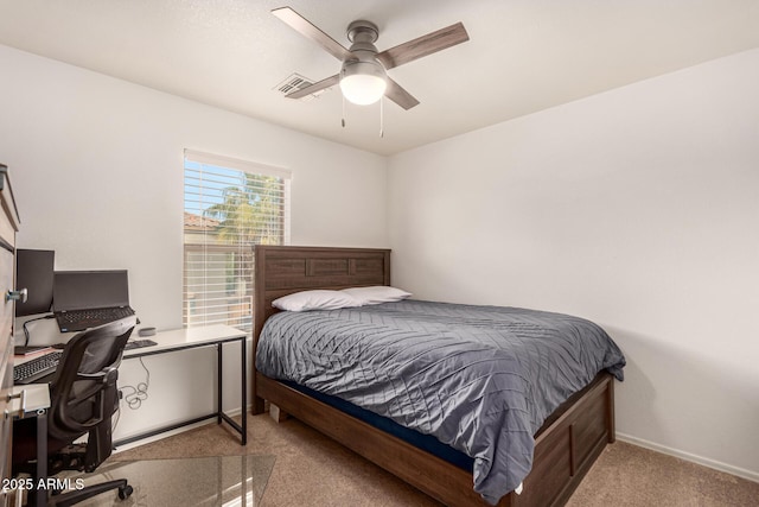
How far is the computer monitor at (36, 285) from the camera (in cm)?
199.3
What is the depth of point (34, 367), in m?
1.673
